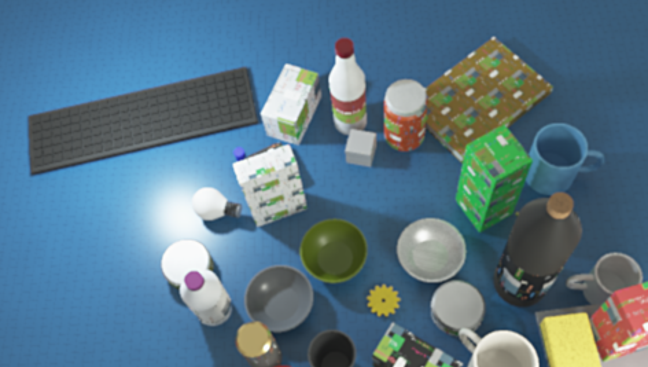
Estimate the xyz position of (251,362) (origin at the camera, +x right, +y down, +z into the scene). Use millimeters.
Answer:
(-108, 267, 1079)

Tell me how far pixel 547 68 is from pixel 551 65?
0.41 inches

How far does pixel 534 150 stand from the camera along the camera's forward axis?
1.197 metres

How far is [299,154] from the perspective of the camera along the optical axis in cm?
133.8

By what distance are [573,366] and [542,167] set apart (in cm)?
33.3

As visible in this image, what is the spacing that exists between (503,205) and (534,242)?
0.721 ft

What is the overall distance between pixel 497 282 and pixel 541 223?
244 millimetres

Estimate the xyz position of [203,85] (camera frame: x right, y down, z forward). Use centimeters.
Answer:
(-23.3, -18.9, 140.5)

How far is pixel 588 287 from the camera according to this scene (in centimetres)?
115.5

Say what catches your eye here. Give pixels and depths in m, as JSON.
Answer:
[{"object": "bowl", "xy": [279, 297], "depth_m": 1.214}, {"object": "block", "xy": [360, 147], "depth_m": 1.282}, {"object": "mug", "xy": [610, 275], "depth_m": 1.187}]

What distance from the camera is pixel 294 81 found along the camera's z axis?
1.318 metres

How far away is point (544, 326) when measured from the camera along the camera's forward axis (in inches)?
41.98

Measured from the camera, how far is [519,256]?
3.344 ft

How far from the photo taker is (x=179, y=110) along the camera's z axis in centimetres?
138.4

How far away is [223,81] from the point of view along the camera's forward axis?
1.406 metres
